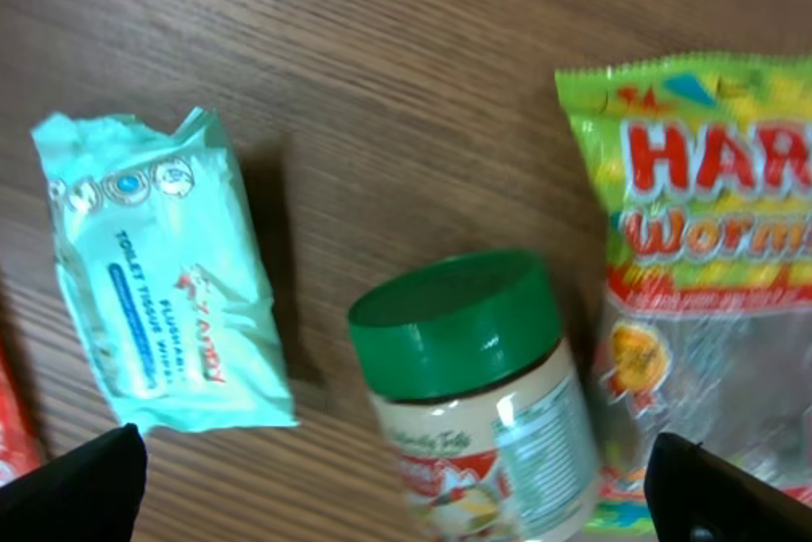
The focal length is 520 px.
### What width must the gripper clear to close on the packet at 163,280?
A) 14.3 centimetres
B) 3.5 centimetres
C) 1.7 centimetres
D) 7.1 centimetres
D) 7.1 centimetres

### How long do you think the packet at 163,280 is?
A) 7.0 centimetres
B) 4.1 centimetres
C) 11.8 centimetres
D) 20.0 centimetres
C) 11.8 centimetres

